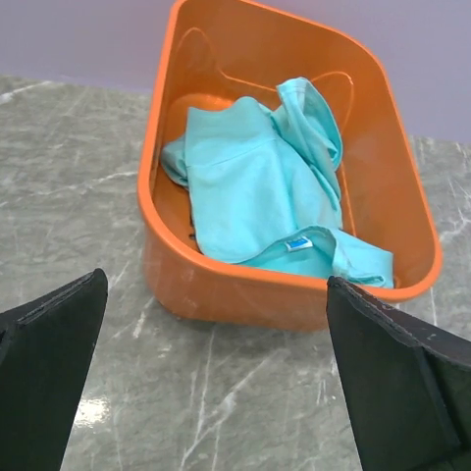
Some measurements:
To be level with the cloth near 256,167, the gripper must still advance 27.4 cm.
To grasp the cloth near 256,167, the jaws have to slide right.
